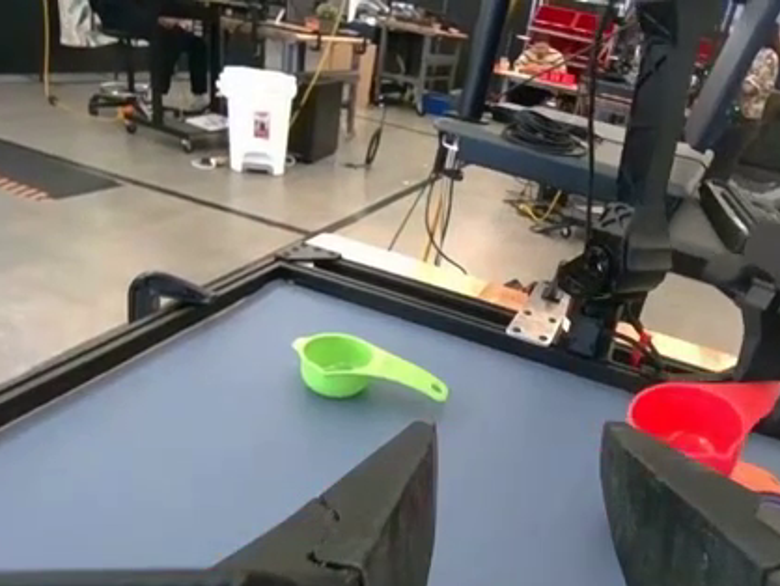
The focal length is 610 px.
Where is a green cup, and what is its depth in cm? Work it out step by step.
Pixel: (342, 362)
Edges: (300, 365), (423, 369)
Apparent size = √((423 − 300)² + (369 − 365)²) = 123 px
Real size ≈ 10.6 cm
Depth = focal length × real size ÷ apparent size = 610 × 10.6 ÷ 123 = 52.6 cm
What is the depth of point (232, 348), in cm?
55.9
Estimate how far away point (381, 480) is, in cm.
7.9
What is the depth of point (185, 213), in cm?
310.5
